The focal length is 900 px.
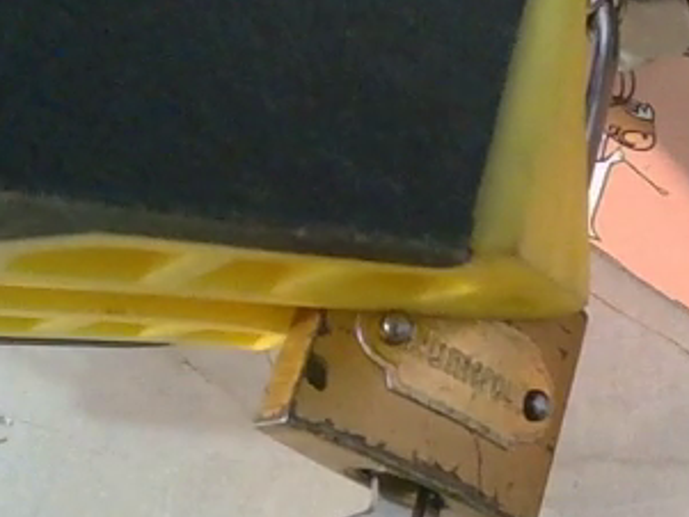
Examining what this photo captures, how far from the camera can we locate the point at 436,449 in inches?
3.23

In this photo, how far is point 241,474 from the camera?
0.140m

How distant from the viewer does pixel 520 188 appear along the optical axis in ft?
0.203

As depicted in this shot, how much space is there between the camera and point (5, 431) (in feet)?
0.477

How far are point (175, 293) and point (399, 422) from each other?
0.99 inches

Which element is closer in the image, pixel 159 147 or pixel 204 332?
pixel 159 147

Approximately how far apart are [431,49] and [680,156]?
0.304 feet

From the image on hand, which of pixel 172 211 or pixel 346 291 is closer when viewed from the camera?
pixel 172 211

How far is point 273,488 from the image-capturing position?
139 mm

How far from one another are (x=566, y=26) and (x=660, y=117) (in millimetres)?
74

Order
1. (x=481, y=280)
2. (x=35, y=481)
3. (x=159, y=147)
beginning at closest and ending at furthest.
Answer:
(x=159, y=147) < (x=481, y=280) < (x=35, y=481)

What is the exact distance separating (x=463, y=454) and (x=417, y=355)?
0.034 feet

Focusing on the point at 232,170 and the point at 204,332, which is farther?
the point at 204,332

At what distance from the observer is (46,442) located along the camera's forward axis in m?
0.144

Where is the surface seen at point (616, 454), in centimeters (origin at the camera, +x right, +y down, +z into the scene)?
(4.4, 3.1, 14.1)

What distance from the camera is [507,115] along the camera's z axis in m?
0.062

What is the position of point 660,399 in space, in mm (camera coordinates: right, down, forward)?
(53, 23, 146)

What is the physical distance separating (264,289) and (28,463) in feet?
0.303

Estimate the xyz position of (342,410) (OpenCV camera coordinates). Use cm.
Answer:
(0.0, 1.3, 7.9)

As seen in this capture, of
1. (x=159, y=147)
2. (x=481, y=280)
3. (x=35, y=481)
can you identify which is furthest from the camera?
(x=35, y=481)

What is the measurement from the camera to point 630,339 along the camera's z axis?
15.3 cm

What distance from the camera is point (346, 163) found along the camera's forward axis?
2.10 inches

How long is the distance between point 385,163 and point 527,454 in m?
0.044
